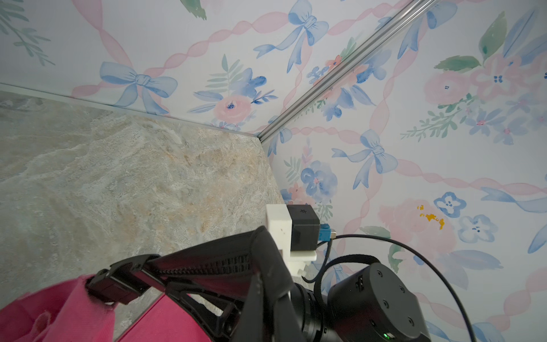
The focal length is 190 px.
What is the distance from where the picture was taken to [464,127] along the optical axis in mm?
509

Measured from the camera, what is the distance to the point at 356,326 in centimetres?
16.2

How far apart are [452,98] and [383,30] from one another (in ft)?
0.892

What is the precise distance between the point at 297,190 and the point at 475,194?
0.525m

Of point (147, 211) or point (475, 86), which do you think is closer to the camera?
point (147, 211)

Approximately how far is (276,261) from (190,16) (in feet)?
1.425

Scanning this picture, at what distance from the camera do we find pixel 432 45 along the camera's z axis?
543 millimetres

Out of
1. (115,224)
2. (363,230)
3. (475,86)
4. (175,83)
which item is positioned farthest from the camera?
(363,230)

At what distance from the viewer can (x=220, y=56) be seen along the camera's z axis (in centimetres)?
45.1

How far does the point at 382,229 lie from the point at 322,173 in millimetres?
266

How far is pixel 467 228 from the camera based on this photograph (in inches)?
20.09

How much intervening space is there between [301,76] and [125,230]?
2.034 feet

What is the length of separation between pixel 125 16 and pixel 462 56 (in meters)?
0.776

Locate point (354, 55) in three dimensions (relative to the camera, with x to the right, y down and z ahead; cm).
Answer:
(28.5, -37.1, 63.8)

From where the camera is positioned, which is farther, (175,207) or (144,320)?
(175,207)

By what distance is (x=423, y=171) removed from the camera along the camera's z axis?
56.3 cm

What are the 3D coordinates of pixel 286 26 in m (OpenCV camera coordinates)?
(0.041, -0.329, 0.454)

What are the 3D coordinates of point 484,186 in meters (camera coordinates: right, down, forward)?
(0.553, 0.029, 0.490)

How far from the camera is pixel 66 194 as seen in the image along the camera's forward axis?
1.010 ft

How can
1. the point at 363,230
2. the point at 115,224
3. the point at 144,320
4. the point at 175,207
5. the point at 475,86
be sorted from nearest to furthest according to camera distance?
the point at 144,320 < the point at 115,224 < the point at 175,207 < the point at 475,86 < the point at 363,230

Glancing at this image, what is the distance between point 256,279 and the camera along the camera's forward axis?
3.17 inches

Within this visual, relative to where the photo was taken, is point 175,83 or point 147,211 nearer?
point 147,211

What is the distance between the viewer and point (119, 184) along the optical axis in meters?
0.369
